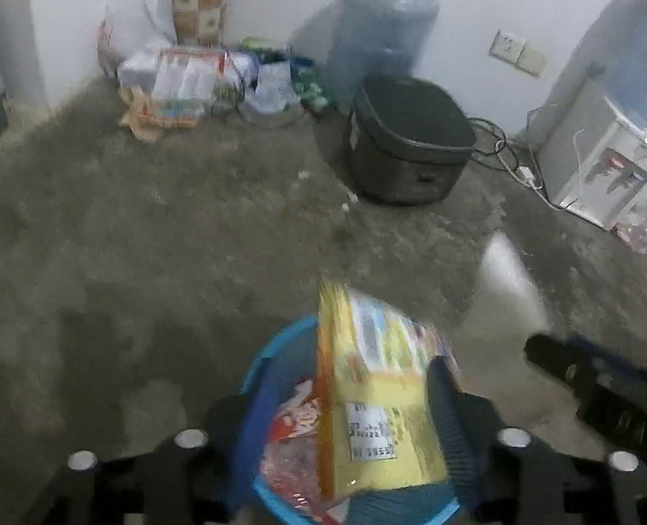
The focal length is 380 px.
Q1. So how far is point (x=492, y=488) from point (x=430, y=158)? (in millimeters) A rough figure will do. Number only.
A1. 675

Q2. What's the z-distance of point (x=219, y=476) from the camera? (in millimeters) A rough figure will do. Number only.
A2. 71

Q3. Camera distance of point (x=492, y=488)? (in millimeters) A rough figure will do. Number only.
A3. 64

Q4. Please report the distance between the lens and point (x=199, y=99). (in millimeters) A rough figure will do. Number only.
A4. 846

Q5. Please identify which of point (x=430, y=158) and point (x=484, y=481) is nearest the camera.
A5. point (x=484, y=481)

Q6. Please determine how far apart point (x=219, y=476) and point (x=495, y=129) are. (in millimeters) A rough figure will do. Number only.
A6. 1284

Q7. How far would I have to move to get from point (x=266, y=15) to point (x=199, y=99) in a straight line? (in millimeters) A rough figure will do. Number only.
A7. 460

